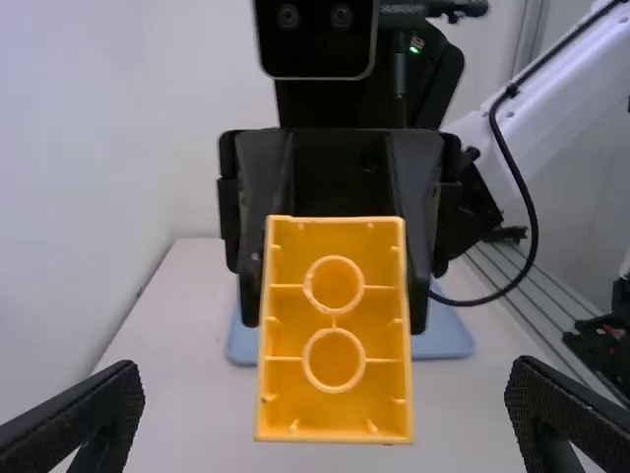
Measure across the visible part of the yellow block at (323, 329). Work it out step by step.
True span ≈ 3.2 cm
Edge pixels: (261, 329), (408, 330)
Span in pixels = sqrt((408 - 261)^2 + (330 - 329)^2) = 147 px
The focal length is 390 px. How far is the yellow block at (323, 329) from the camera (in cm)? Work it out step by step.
Depth = focal length * true span / span in pixels = 390 * 3.2 / 147 = 8.5 cm
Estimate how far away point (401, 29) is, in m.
0.149
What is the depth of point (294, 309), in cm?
8.5
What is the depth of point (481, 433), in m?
0.462
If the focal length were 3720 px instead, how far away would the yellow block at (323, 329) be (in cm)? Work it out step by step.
Depth = focal length * true span / span in pixels = 3720 * 3.2 / 147 = 81.0 cm
